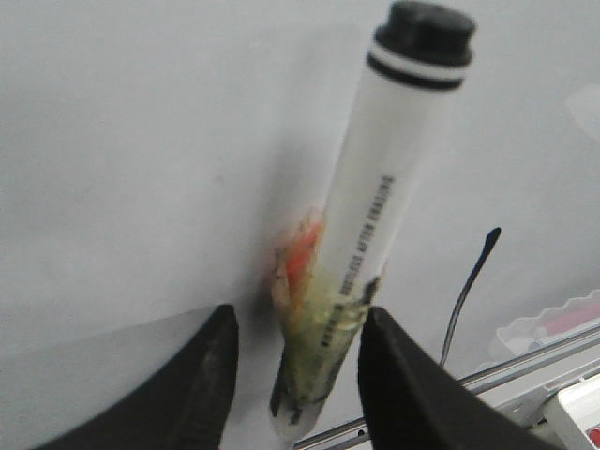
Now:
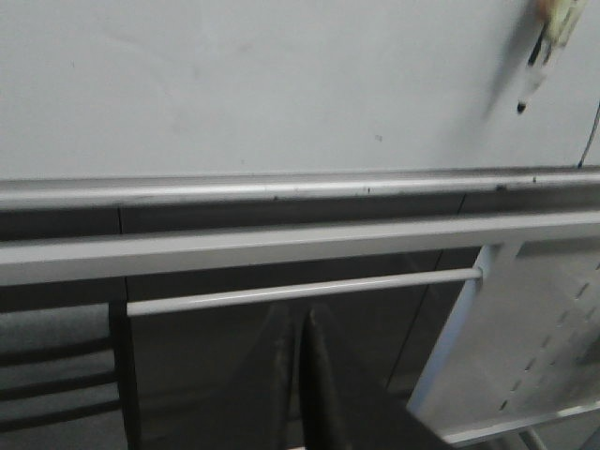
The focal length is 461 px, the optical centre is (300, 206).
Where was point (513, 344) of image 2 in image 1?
out of view
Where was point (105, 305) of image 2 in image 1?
out of view
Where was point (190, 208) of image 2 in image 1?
out of view
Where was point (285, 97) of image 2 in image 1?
out of view
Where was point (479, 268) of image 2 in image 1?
out of view
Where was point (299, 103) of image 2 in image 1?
out of view
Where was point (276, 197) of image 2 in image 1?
out of view
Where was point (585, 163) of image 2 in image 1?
hidden
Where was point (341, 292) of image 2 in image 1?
out of view
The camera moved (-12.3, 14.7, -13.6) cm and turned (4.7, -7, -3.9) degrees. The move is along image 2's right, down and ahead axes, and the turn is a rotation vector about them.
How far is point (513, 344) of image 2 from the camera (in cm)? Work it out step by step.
In image 1: out of view, so can't triangulate
Depth by eye ≈ 51.6 cm
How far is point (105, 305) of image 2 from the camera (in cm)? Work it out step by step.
In image 1: out of view, so can't triangulate
Depth by eye ≈ 31.2 cm
